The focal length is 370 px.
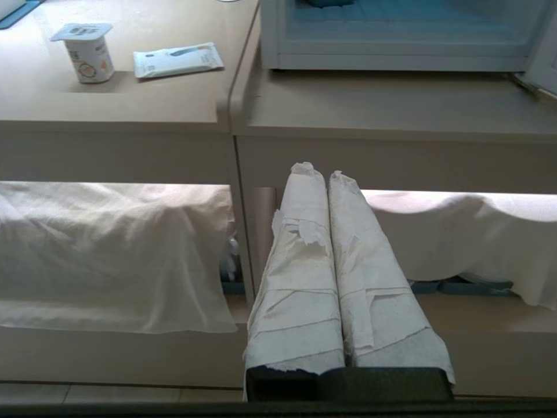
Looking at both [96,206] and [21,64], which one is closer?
[21,64]

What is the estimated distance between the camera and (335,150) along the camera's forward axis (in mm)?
459

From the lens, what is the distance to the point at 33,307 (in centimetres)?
84.0

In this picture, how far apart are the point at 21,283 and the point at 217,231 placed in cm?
46.0

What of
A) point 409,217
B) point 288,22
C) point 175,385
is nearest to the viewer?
point 288,22

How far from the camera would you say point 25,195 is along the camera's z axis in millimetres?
824

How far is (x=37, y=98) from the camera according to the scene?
49.6 cm

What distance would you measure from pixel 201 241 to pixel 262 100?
1.225 ft

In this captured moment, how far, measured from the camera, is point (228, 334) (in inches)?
32.71

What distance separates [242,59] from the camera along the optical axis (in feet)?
1.684

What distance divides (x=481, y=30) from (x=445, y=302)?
1.844ft

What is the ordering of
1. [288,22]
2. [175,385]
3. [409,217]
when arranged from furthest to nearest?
[175,385] > [409,217] > [288,22]

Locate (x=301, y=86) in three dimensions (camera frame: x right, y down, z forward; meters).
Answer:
(0.031, -0.165, 0.508)

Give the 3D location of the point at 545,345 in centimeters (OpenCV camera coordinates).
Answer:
(59.2, 30.3, 81.0)

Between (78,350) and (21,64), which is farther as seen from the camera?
(78,350)

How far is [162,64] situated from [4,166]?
250 mm

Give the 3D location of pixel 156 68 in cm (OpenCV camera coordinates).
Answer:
(-17.0, -19.7, 53.7)

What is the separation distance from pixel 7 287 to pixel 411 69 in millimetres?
924

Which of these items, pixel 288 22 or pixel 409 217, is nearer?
pixel 288 22

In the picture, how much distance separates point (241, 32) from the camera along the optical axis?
65.1 cm

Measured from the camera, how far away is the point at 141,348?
2.911ft

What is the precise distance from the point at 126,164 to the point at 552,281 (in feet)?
2.696

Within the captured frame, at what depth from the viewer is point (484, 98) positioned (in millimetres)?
483
